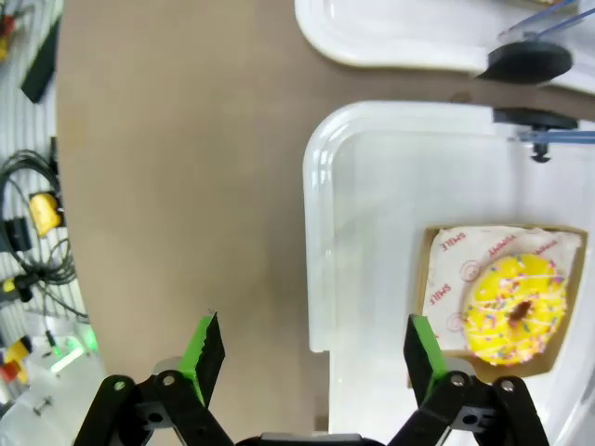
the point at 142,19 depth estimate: 9 in
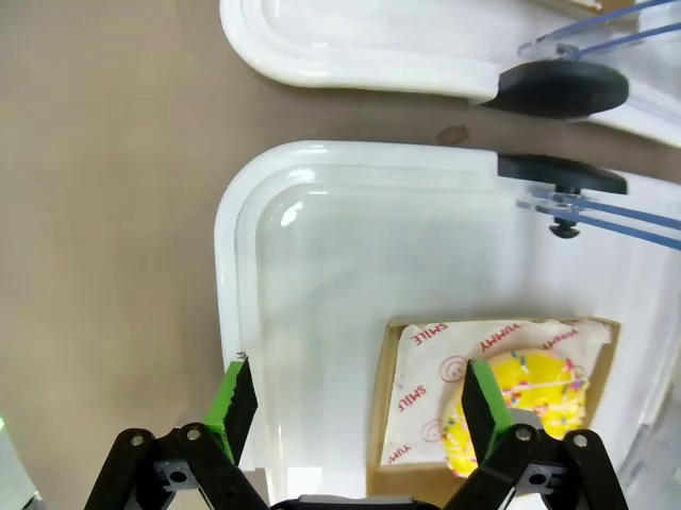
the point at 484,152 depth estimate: 6 in
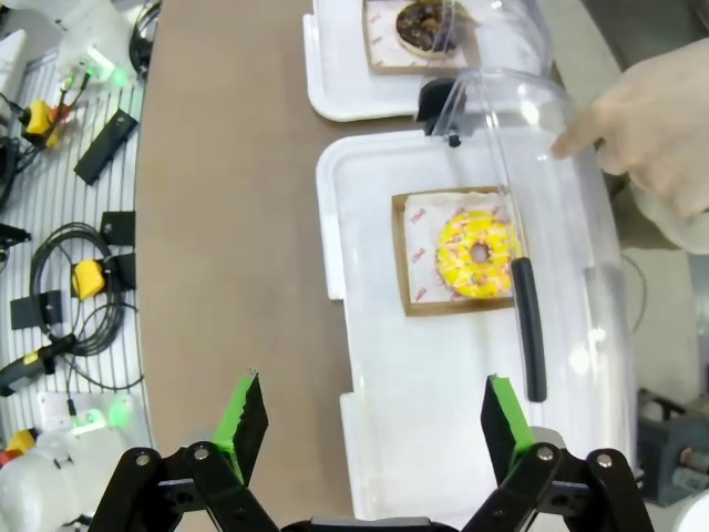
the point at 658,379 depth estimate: 49 in
